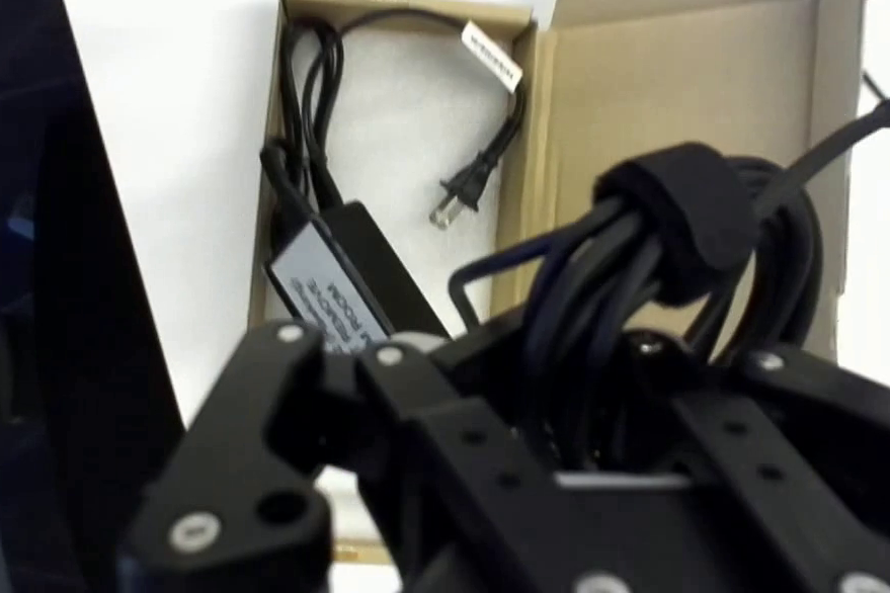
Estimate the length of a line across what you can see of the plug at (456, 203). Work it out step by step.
Real size ≈ 4.1 cm
Endpoints: (446, 229), (475, 158)
Apparent size = √((475 - 446)² + (229 - 158)²) = 77 px
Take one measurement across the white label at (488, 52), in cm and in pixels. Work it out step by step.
Real size ≈ 3.9 cm
Endpoints: (465, 28), (518, 82)
Apparent size = √((518 - 465)² + (82 - 28)²) = 76 px
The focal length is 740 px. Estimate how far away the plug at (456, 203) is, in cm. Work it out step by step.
Distance = focal length × real size / apparent size = 740 × 4.1 / 77 = 39.4 cm
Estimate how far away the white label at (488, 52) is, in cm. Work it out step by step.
Distance = focal length × real size / apparent size = 740 × 3.9 / 76 = 38.0 cm
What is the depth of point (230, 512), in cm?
8.8
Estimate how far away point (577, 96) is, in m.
0.361
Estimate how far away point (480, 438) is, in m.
0.097
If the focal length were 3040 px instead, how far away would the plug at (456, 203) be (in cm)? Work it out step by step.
Distance = focal length × real size / apparent size = 3040 × 4.1 / 77 = 161.9 cm
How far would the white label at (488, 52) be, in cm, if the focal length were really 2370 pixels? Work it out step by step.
Distance = focal length × real size / apparent size = 2370 × 3.9 / 76 = 121.6 cm
